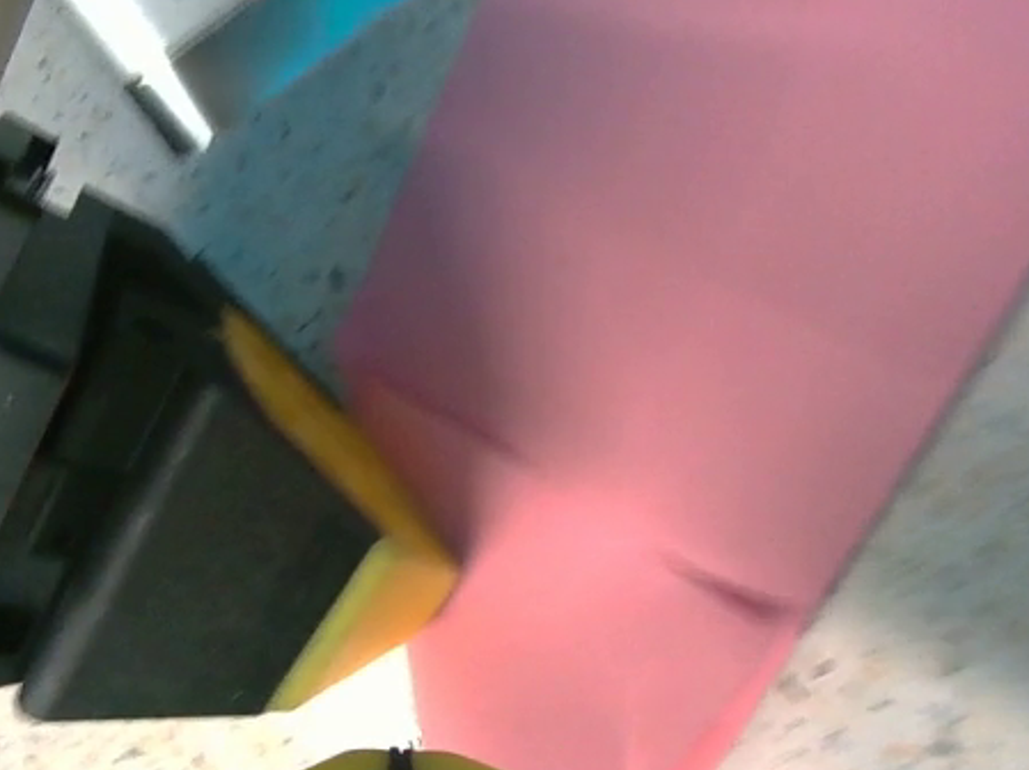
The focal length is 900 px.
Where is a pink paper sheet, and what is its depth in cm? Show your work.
Location: (752, 159)
Edges: (414, 174), (945, 400)
Size in pixels = sqrt((945 - 414)^2 + (400 - 174)^2) = 577 px
Actual size ≈ 9.7 cm
Distance = focal length * actual size / size in pixels = 900 * 9.7 / 577 = 15.1 cm
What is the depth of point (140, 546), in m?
0.117
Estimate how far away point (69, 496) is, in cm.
11.7
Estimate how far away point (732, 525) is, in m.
0.141
